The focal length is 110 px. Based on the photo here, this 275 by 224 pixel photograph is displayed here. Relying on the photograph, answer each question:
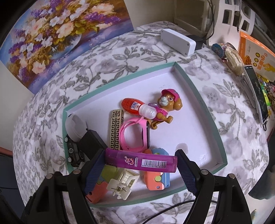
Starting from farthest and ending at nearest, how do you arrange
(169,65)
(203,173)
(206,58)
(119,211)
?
(206,58) > (169,65) > (119,211) > (203,173)

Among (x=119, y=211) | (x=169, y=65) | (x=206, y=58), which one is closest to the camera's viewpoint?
(x=119, y=211)

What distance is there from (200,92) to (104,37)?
39.8 centimetres

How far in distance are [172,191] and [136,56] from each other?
324 millimetres

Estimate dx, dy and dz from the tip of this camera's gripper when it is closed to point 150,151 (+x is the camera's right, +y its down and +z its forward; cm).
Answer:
(1.6, 1.0, 3.0)

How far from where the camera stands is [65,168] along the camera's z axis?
7.92 inches

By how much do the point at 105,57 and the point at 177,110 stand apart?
272mm

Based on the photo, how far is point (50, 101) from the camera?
27.5 cm

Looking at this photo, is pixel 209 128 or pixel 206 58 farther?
pixel 206 58

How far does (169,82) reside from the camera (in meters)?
0.215

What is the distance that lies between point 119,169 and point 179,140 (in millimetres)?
119

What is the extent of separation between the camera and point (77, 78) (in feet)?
0.905

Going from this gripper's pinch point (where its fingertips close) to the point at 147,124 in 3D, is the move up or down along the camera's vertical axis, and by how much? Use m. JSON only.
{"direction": "up", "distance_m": 0.033}

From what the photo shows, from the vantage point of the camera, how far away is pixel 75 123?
0.625 feet

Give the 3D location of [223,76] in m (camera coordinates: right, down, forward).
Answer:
(0.228, -0.120, 0.199)

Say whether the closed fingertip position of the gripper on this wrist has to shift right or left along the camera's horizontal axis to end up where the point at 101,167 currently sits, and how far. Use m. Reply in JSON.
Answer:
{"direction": "left", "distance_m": 0.038}

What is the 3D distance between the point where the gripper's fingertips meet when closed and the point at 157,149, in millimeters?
43

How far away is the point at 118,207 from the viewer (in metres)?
0.158

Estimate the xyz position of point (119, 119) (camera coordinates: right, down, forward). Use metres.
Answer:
(-0.037, -0.004, 0.192)

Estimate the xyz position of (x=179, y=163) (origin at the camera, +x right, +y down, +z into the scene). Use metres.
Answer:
(0.039, 0.041, 0.093)

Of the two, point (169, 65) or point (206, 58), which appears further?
point (206, 58)

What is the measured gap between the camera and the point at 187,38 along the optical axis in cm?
19.5

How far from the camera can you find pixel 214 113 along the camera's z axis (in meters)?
0.181

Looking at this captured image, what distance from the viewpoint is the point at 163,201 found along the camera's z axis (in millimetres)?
151

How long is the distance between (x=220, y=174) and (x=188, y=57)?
0.297 meters

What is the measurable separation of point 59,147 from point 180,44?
43.4cm
